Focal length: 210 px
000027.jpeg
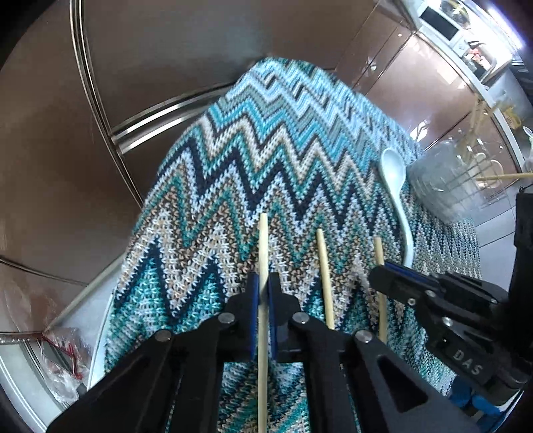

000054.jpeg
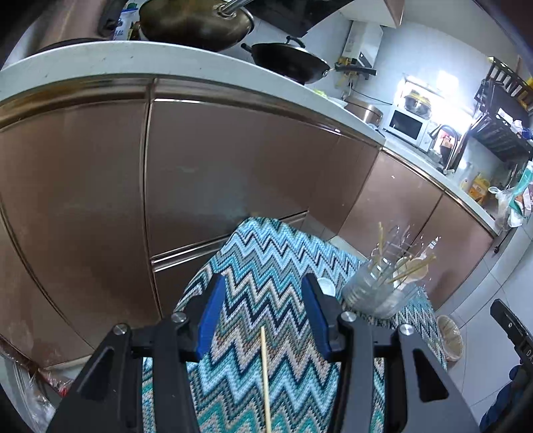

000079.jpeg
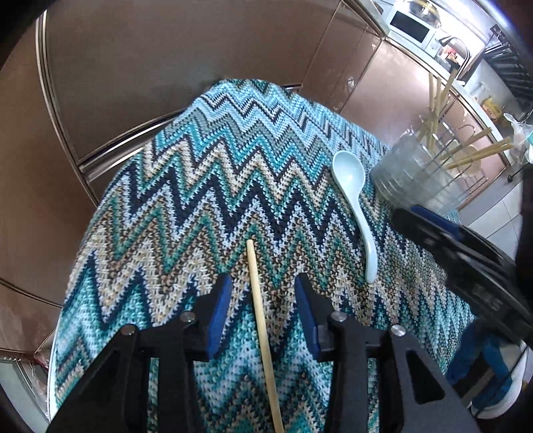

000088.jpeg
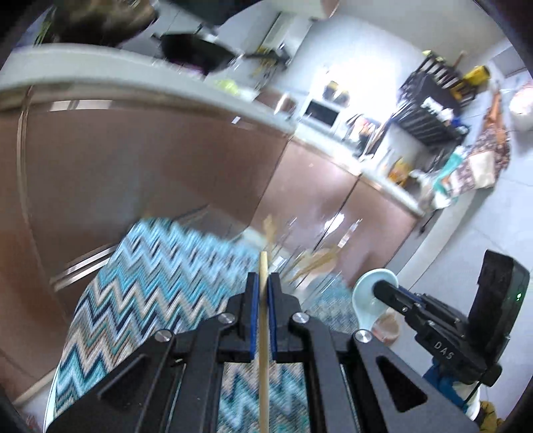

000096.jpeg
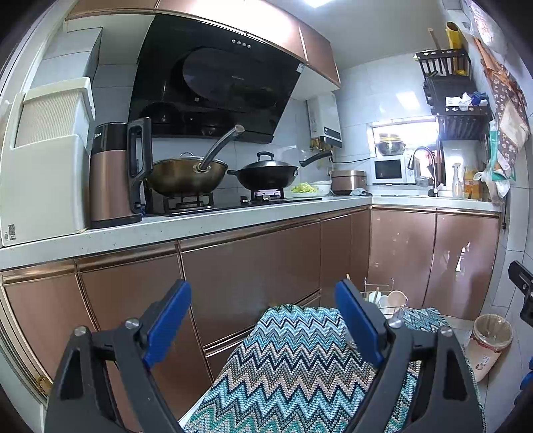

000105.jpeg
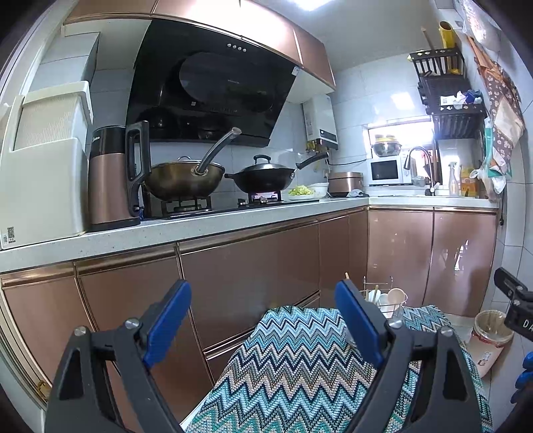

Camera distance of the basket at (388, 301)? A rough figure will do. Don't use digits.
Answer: four hundred thirteen millimetres
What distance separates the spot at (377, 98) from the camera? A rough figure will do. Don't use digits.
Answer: one thousand four hundred twenty-three millimetres
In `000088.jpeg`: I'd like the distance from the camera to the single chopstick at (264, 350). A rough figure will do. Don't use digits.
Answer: one hundred one millimetres
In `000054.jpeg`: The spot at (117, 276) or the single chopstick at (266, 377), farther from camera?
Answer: the spot at (117, 276)
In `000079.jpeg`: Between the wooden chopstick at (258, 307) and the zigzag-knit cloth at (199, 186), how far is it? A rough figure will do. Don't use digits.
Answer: one hundred ten millimetres
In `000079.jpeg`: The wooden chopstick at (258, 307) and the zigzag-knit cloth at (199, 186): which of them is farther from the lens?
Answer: the zigzag-knit cloth
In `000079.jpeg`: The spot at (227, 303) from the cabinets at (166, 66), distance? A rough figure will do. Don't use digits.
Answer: two hundred ninety millimetres
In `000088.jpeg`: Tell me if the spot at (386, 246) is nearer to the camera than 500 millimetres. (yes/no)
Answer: no
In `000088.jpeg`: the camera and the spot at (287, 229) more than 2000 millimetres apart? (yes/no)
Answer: no
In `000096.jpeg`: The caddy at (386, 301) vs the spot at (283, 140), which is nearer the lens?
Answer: the caddy at (386, 301)
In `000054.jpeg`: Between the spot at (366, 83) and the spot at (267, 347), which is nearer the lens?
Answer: the spot at (267, 347)
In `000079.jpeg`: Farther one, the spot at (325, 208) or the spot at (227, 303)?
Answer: the spot at (325, 208)
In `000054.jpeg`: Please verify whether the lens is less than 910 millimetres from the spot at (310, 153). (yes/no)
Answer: yes
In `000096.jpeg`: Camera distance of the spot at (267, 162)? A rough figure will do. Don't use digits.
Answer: nine hundred thirty-five millimetres
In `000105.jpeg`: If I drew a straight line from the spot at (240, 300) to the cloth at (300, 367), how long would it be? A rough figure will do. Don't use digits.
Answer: two hundred seventy-two millimetres
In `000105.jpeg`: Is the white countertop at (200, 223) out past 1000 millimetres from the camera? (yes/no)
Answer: no
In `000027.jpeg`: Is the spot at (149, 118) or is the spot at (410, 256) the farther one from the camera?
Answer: the spot at (149, 118)
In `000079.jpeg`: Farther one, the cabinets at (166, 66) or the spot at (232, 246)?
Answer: the cabinets at (166, 66)
